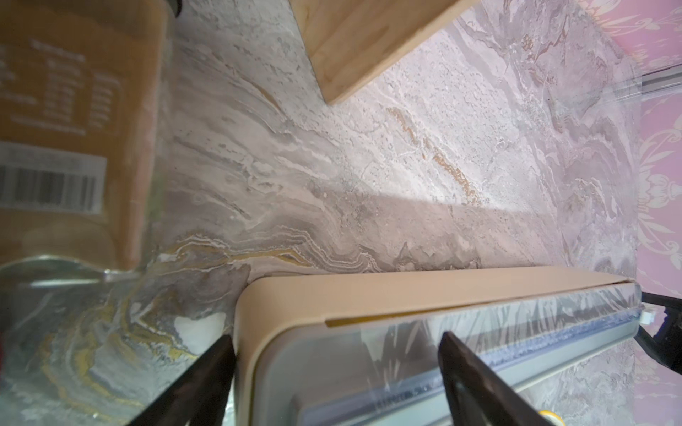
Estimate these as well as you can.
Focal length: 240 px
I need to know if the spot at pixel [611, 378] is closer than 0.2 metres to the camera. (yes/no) No
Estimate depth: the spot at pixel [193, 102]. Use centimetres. 11.1 centimetres or so.
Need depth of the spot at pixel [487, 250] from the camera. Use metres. I'd say 0.224 metres.
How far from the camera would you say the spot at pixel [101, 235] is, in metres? 0.065 metres.
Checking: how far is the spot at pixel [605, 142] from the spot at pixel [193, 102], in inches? 21.6 inches
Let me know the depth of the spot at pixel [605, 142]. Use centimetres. About 37.0 centimetres.
